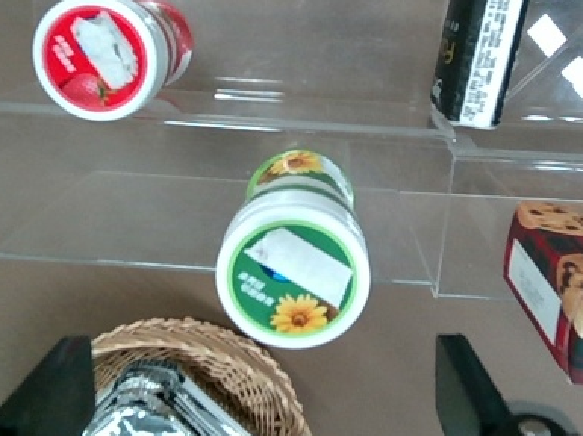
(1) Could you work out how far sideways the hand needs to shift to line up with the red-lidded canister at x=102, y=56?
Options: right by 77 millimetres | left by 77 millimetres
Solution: left by 77 millimetres
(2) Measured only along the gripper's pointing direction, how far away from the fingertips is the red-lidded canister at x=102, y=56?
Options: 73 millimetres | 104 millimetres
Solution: 104 millimetres
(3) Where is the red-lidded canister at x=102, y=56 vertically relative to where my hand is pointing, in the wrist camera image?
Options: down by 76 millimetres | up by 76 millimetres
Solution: up by 76 millimetres
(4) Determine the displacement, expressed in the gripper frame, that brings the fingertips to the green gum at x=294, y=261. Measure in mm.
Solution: right by 6 millimetres, then up by 5 millimetres, then forward by 48 millimetres
